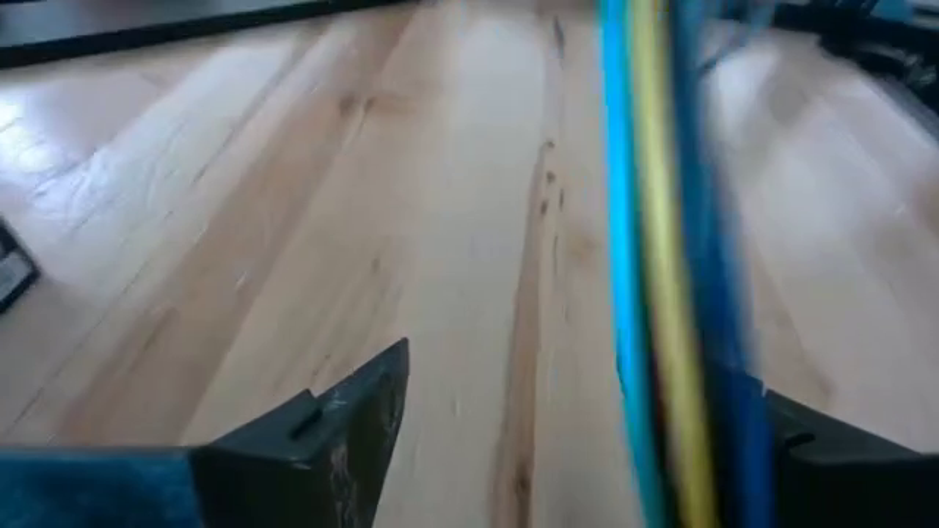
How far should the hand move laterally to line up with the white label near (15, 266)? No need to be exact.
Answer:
14 cm to the left.
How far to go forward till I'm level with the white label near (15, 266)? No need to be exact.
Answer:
Approx. 3 cm.
